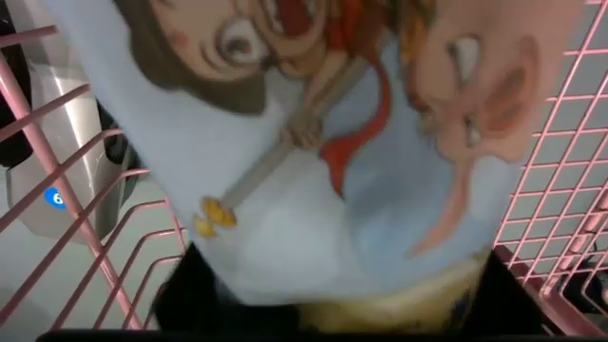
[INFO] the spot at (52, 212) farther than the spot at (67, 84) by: 134 mm
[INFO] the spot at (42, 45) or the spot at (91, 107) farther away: the spot at (91, 107)
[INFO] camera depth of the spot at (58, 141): 570 mm
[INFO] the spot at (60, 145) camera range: 575 mm
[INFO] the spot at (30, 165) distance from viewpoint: 600 mm
